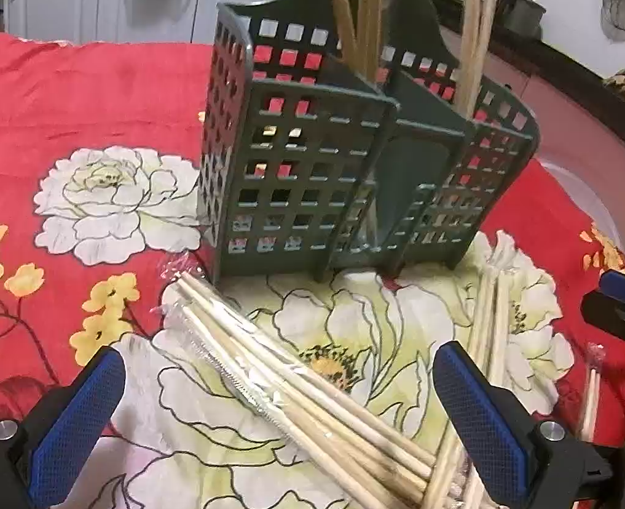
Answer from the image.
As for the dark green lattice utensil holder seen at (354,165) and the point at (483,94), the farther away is the point at (483,94).
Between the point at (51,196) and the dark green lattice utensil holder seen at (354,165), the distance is 17.3 centimeters.
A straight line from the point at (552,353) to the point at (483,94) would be 17.7 centimeters long.
